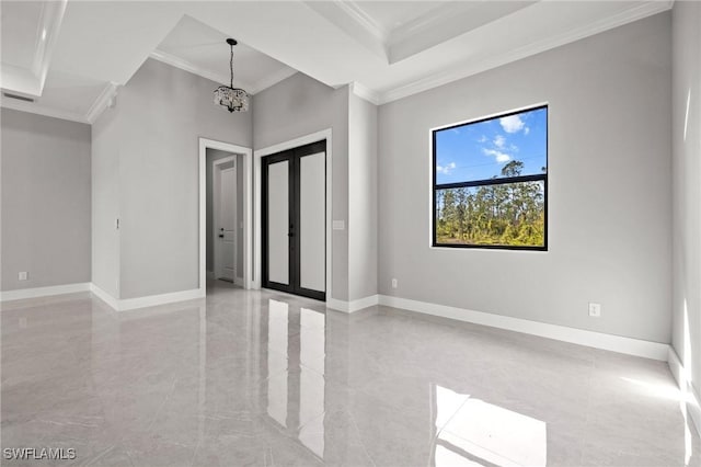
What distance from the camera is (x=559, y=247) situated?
317 centimetres

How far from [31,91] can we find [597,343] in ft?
24.6

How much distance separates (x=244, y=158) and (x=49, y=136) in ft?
10.00

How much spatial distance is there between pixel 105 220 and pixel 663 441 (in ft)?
20.6

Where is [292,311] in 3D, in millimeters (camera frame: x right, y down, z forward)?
(-746, 1016, 4227)

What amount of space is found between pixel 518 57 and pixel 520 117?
0.60 meters

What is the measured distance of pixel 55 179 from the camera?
533cm

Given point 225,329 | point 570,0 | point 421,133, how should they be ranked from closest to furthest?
1. point 570,0
2. point 225,329
3. point 421,133

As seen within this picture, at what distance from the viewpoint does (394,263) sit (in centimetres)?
450

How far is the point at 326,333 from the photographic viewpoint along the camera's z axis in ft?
11.1

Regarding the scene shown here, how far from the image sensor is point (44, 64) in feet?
13.1

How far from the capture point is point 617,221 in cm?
286

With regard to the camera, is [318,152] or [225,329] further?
[318,152]

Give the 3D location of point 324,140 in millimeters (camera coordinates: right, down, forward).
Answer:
(-373, -1341, 4723)

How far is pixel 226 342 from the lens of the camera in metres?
3.08

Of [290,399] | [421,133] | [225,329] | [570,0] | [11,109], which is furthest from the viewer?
[11,109]

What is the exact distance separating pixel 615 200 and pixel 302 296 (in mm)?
3989

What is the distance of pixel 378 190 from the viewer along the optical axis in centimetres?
465

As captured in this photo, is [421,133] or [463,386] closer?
[463,386]

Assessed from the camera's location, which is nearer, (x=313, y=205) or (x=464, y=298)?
(x=464, y=298)

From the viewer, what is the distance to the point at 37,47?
386 centimetres

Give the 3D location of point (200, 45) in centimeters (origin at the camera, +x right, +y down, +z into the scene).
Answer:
(-196, -247, 428)

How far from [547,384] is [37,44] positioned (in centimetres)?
618
